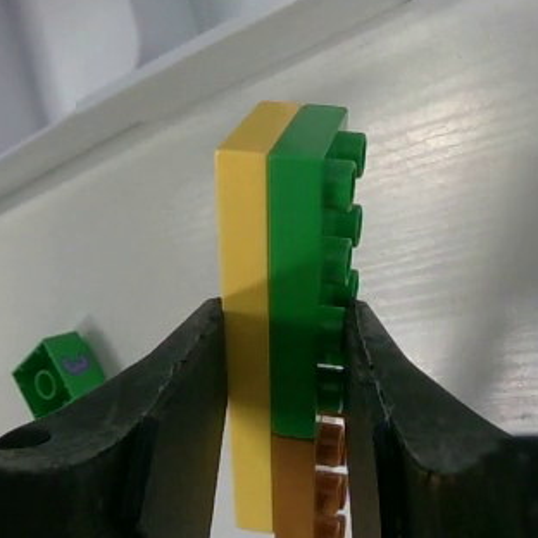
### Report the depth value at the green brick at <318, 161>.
119 millimeters

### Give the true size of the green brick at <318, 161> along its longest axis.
64 millimeters

